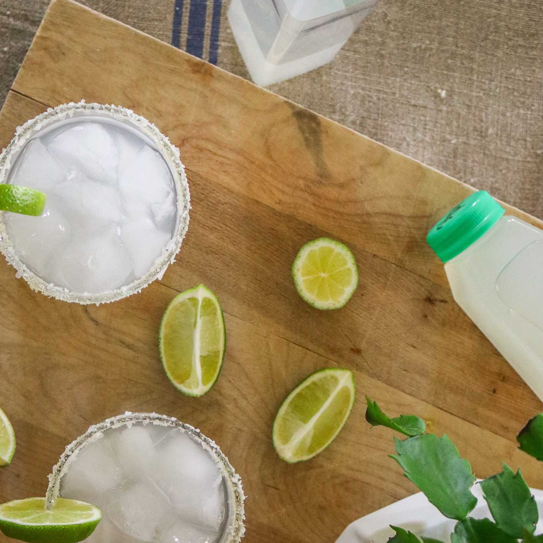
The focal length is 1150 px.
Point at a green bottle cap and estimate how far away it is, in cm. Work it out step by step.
Location: (464, 224)
Edge pixels: (435, 250), (494, 199)
Size in the image = sqrt((494 - 435)^2 + (250 - 199)^2) = 78 px
Real size ≈ 3.6 cm
Depth = focal length * real size / size in the image = 1150 * 3.6 / 78 = 53.1 cm
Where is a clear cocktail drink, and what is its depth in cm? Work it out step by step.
Location: (94, 203)
Edge pixels: (89, 302), (94, 104)
Size in the image = sqrt((94 - 89)^2 + (302 - 104)^2) = 198 px
Real size ≈ 9.1 cm
Depth = focal length * real size / size in the image = 1150 * 9.1 / 198 = 52.9 cm
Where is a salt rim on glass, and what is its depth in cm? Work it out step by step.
Location: (121, 119)
Edge pixels: (82, 99), (101, 301)
Size in the image = sqrt((101 - 82)^2 + (301 - 99)^2) = 203 px
Real size ≈ 9.4 cm
Depth = focal length * real size / size in the image = 1150 * 9.4 / 203 = 53.3 cm
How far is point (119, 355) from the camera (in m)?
0.562
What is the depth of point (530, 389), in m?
0.577
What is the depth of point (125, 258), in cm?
52.6
